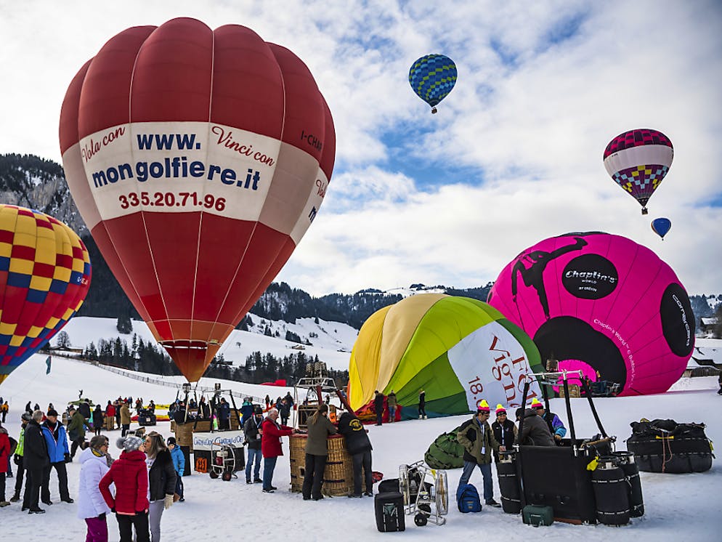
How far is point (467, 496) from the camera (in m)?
6.324
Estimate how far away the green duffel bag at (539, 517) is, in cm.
565.2
